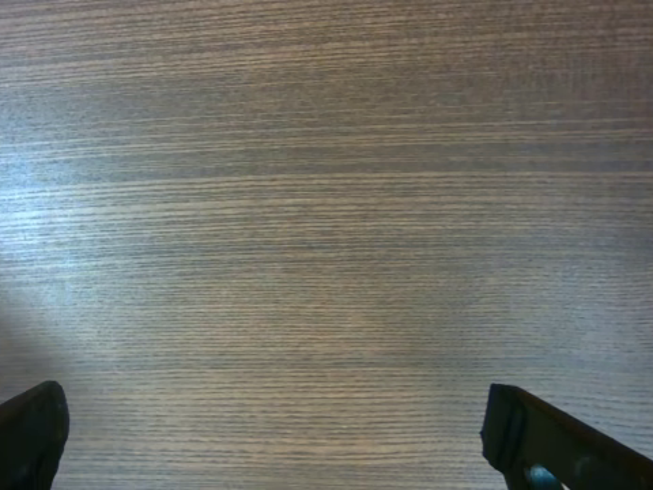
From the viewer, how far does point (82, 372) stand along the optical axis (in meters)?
0.23

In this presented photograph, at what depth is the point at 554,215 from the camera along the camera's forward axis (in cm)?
23.4

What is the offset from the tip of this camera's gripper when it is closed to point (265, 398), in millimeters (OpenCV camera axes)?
(-22, 46, 136)

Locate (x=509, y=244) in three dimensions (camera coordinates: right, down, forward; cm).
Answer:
(9.2, 0.0, 23.4)

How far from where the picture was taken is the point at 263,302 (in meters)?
0.23

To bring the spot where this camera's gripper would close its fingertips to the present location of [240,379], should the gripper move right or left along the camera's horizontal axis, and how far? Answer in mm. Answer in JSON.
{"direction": "left", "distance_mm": 36}

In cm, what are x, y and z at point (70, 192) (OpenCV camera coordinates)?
(-13.8, -2.8, 22.3)

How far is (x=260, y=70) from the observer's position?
8.91 inches

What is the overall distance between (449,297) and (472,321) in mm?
17

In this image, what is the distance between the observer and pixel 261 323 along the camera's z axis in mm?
229

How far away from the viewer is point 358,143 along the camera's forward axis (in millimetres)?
229

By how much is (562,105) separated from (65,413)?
0.819ft

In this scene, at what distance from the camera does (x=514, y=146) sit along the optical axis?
0.763ft

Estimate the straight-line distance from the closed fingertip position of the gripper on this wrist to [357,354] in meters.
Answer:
0.14

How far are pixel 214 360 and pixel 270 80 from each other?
14.9cm

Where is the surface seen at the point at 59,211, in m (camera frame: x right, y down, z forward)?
(-0.144, -0.018, 0.223)

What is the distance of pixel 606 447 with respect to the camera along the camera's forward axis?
0.07m

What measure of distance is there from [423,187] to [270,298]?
98mm

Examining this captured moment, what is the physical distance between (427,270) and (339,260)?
4.5 centimetres

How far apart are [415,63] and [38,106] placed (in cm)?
20.1

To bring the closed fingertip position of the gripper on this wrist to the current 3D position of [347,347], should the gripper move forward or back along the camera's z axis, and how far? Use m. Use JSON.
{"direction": "forward", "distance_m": 0.137}

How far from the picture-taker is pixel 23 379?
224 millimetres
